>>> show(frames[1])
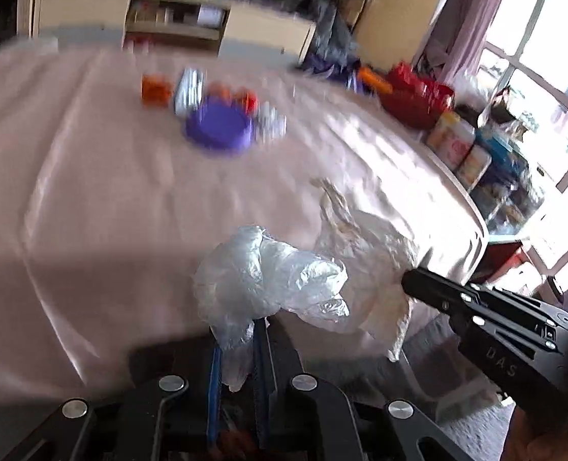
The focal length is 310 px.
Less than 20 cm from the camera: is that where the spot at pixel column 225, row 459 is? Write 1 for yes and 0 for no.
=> 0
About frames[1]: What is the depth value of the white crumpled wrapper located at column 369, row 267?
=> 20.6 cm
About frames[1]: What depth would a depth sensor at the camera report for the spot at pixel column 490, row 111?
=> 70.2 cm
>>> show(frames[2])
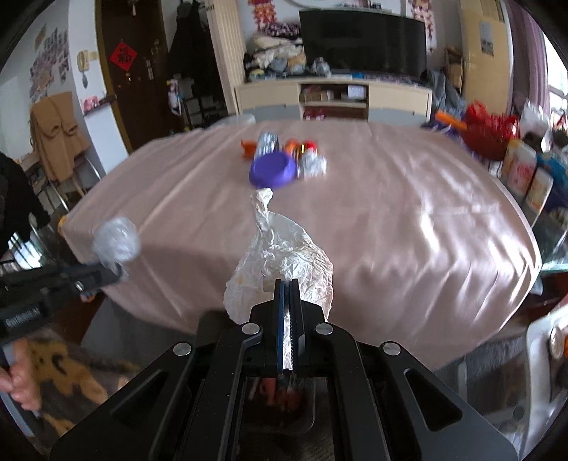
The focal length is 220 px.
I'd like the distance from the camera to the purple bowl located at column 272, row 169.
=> 31.0 cm
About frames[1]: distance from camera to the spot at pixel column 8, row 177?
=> 18.7 cm
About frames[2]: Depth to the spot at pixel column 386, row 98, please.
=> 119.4 cm
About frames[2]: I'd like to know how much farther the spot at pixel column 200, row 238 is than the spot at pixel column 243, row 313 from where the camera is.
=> 12.2 cm
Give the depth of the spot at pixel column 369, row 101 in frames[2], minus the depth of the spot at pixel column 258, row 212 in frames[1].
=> 98.0 cm
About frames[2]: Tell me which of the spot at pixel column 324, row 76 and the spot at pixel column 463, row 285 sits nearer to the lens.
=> the spot at pixel column 463, row 285
